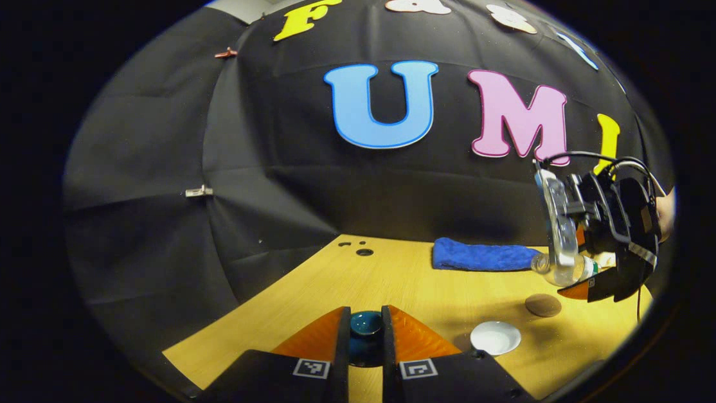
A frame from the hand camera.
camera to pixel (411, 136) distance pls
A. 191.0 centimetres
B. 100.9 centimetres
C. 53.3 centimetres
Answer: C
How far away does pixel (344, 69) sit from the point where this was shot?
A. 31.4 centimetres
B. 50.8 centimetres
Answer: B
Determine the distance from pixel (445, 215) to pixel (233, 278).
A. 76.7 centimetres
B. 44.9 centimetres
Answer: A
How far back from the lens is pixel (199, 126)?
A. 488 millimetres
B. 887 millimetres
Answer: A
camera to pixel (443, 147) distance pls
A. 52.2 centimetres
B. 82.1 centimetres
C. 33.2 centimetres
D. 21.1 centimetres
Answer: A
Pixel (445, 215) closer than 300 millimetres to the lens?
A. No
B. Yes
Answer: A
